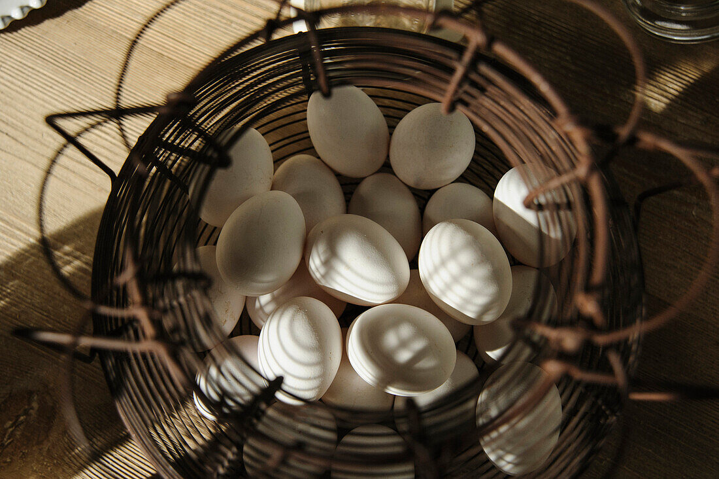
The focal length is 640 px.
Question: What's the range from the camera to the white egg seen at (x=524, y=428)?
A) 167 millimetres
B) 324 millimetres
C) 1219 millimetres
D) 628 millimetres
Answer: B

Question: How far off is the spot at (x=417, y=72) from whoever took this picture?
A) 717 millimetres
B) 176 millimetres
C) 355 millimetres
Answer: C

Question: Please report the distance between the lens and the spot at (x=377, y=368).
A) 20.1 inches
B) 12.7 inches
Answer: B

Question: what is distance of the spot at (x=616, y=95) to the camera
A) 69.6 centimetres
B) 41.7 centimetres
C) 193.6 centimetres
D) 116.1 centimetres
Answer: B

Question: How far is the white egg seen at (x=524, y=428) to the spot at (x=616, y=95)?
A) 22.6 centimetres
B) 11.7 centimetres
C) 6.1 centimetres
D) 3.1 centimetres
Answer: A

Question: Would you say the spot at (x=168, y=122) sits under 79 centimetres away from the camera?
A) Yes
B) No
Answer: A

